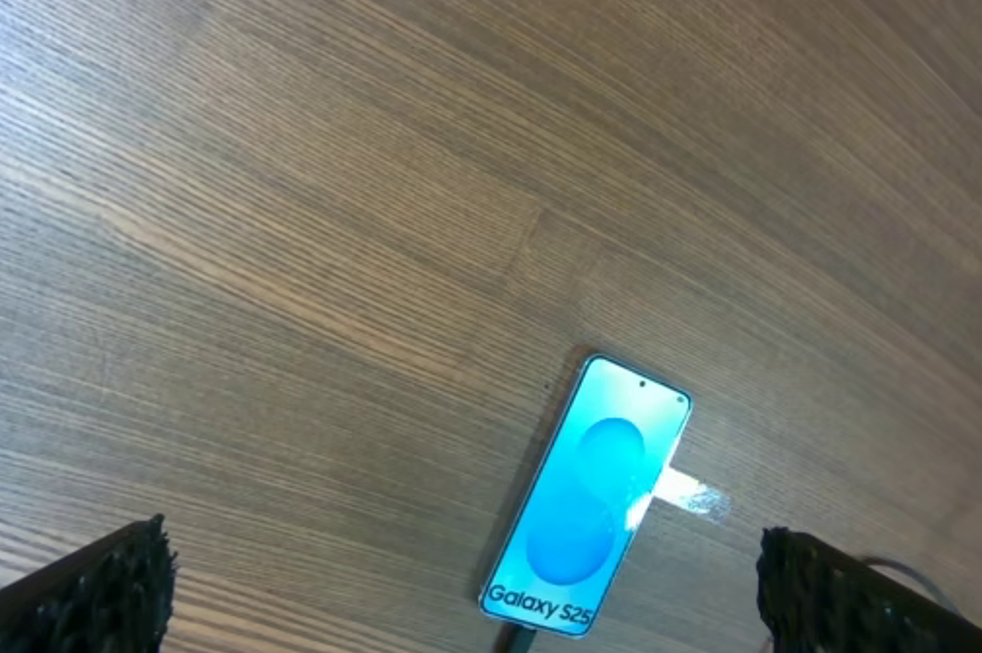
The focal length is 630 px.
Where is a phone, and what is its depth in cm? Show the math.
Position in the image: (625, 416)
Endpoints: (530, 627), (643, 375)
Apparent size = sqrt((643 - 530)^2 + (627 - 375)^2) = 276 px
Actual size ≈ 14.5 cm
Depth = focal length * actual size / apparent size = 630 * 14.5 / 276 = 33.1 cm
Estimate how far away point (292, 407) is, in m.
0.283
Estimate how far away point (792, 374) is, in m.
0.371
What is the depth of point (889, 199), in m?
0.374
